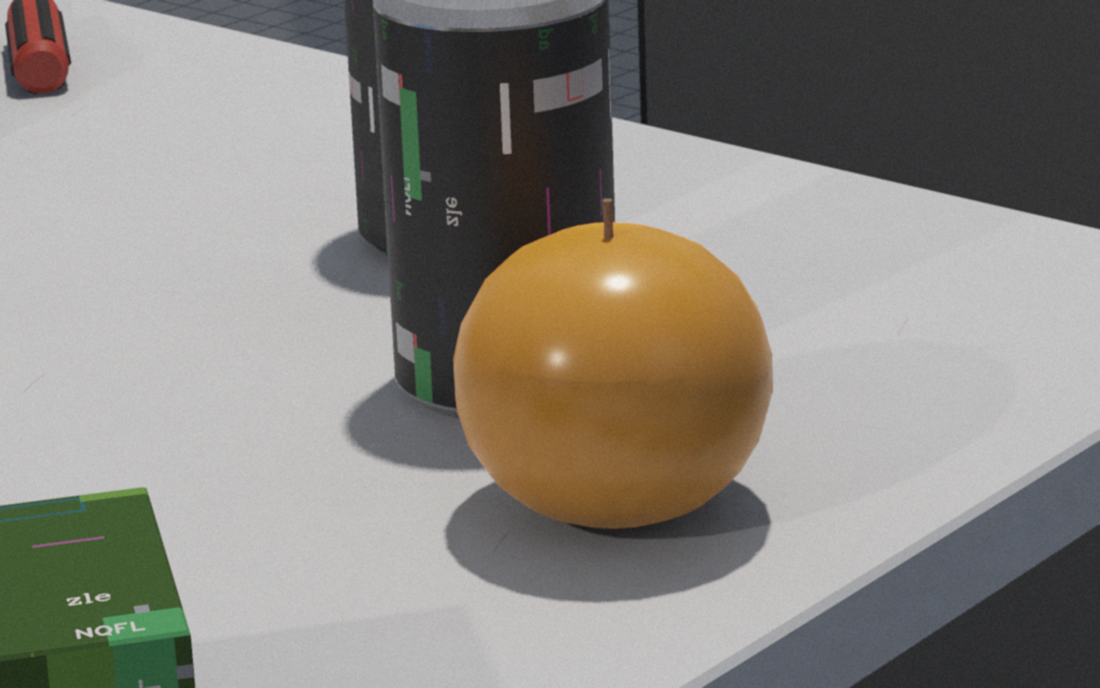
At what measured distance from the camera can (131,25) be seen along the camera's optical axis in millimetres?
1327

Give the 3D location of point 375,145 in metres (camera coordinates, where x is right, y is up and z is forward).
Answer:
(-0.055, 0.063, 1.050)

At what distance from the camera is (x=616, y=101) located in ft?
13.090

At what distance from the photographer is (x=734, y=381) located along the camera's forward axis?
2.773 feet

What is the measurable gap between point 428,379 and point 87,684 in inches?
10.67

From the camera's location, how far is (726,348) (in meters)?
0.844

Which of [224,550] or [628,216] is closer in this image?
[224,550]

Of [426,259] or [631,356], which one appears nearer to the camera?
[631,356]

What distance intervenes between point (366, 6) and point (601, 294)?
22.6cm

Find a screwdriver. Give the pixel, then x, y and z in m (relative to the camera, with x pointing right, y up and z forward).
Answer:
(37, 45), at (-0.191, 0.112, 1.236)

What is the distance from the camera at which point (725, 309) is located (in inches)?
33.39

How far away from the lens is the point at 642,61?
3061mm

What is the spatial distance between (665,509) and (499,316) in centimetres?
6.6

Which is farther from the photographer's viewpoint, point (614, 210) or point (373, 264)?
point (373, 264)

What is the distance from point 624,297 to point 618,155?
0.324 meters

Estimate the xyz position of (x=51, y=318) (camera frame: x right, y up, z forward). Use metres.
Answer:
(-0.156, 0.008, 1.033)

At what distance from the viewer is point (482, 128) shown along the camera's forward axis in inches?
35.74

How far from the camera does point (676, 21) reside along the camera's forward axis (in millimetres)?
2444
